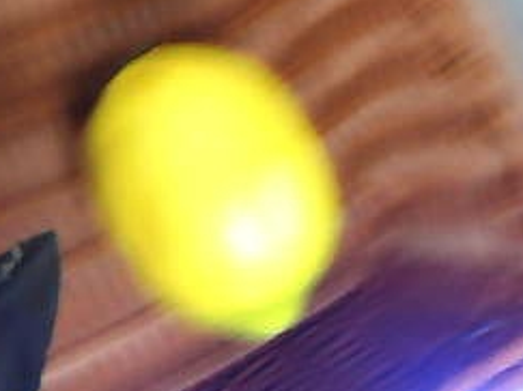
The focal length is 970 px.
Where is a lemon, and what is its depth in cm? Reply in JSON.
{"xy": [211, 187], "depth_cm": 23.1}
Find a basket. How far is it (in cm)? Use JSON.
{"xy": [373, 87], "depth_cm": 30.7}
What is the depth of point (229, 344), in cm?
29.0
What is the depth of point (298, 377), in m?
0.280
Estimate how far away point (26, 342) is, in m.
0.111
